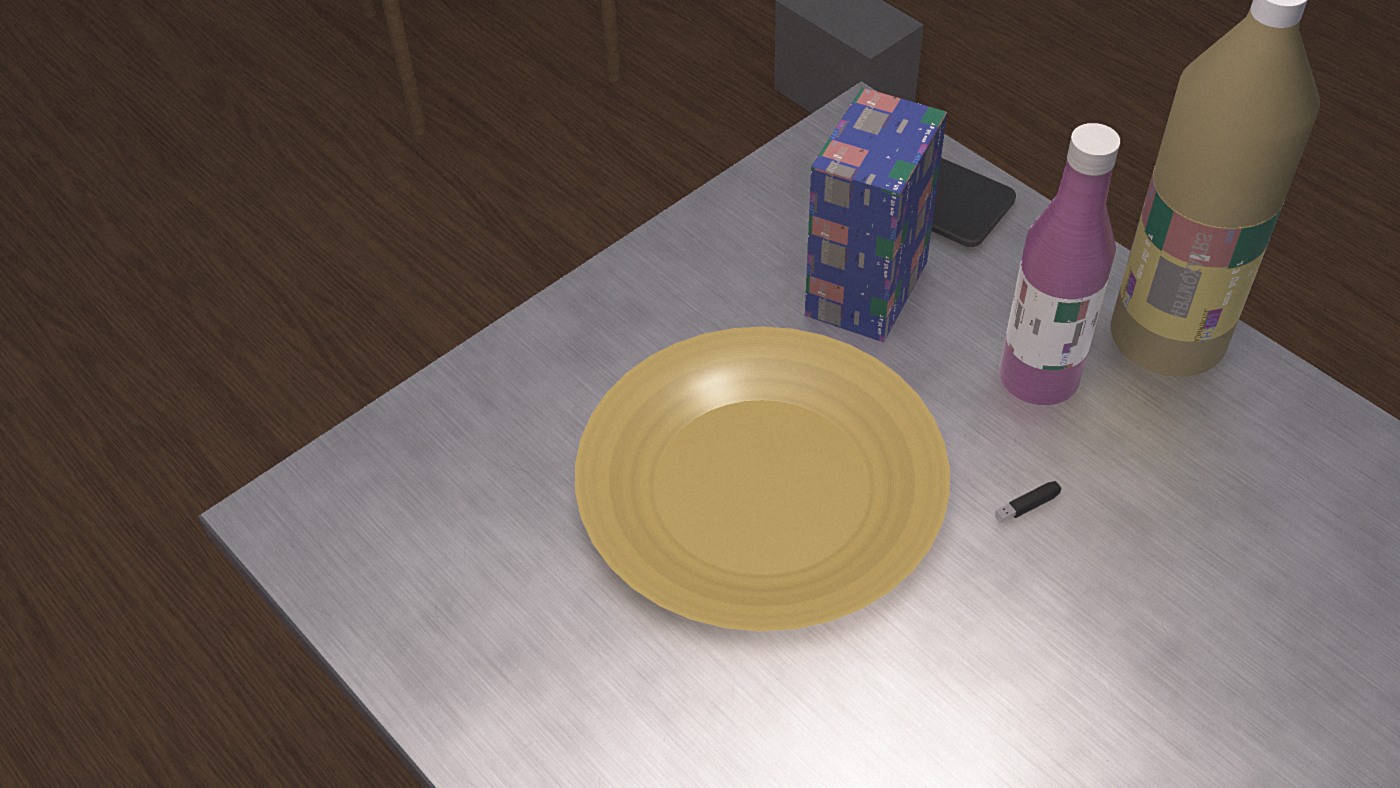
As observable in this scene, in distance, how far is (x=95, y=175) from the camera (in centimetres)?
265.5

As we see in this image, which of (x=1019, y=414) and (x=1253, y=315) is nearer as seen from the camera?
(x=1019, y=414)

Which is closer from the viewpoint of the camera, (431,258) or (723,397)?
(723,397)

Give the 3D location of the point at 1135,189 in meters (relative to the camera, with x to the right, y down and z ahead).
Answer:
(0.755, -0.354, 2.563)

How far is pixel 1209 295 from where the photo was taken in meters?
1.035

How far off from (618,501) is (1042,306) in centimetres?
32.2

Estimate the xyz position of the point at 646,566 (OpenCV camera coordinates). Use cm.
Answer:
(-3.6, 11.6, 99.2)

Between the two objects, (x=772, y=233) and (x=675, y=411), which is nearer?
(x=675, y=411)

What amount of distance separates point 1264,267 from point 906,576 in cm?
170.0

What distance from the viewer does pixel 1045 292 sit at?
1.003 metres

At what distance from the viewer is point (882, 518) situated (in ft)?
3.349

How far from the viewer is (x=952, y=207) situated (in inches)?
47.69

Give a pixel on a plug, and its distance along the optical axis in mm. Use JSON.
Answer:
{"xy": [1028, 501], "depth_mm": 1024}

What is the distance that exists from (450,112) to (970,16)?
40.19 inches

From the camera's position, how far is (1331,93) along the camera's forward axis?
2.708 m

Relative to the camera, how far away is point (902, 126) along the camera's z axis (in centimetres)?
105.3

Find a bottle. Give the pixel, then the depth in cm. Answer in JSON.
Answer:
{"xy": [1063, 276], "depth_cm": 98.5}

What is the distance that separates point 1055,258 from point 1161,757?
1.068ft

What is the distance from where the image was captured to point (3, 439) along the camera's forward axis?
2.280 meters
